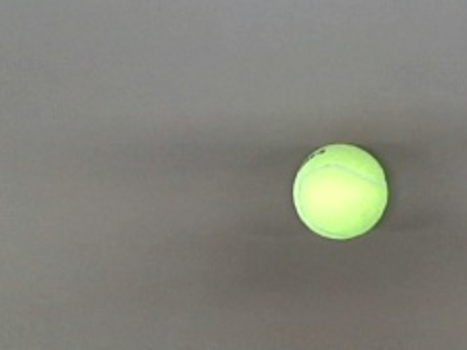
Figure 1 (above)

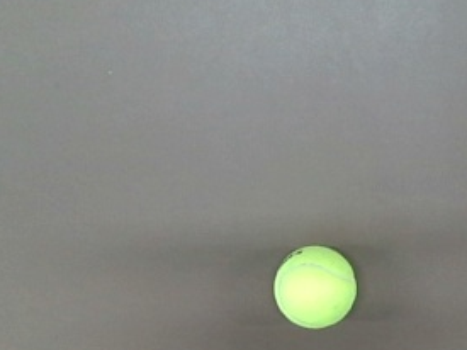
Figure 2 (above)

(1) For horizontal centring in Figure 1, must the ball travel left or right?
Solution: left
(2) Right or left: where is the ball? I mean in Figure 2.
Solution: right
